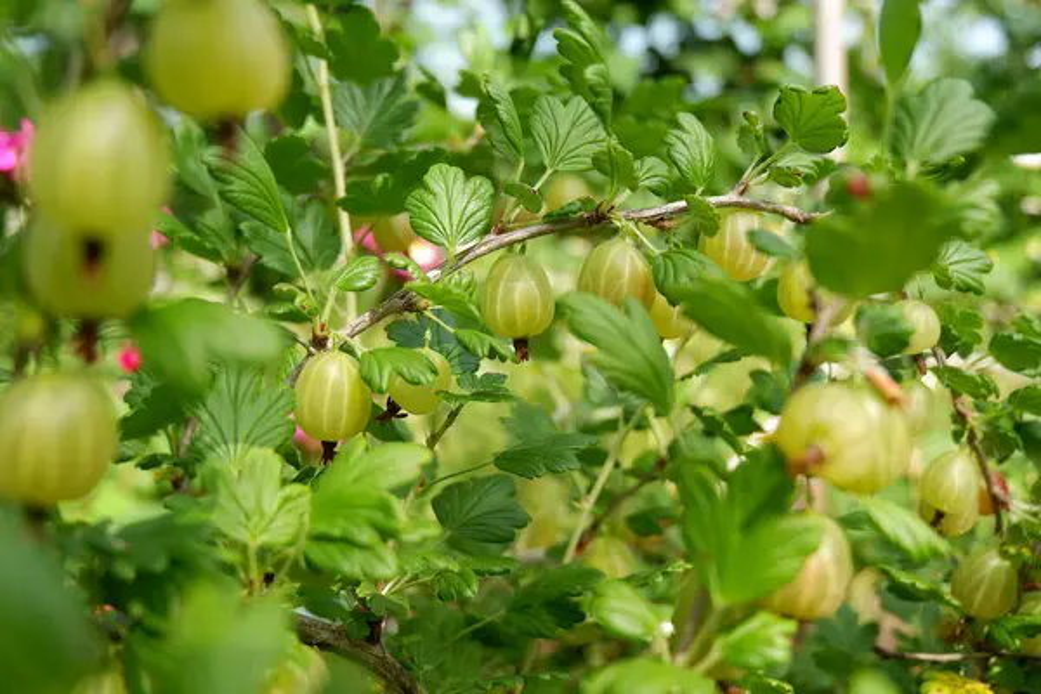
Figure out whether the unripe gooseberry at 99,162 or the branch at 559,226 is nearer the camera.
The unripe gooseberry.
Between the unripe gooseberry at 99,162 and the branch at 559,226, how far is it, in inches? Round it.
6 inches.
Does the unripe gooseberry at 99,162 fit in 0.3 inches of space side to side? Write 1 for yes and 0 for no.
0
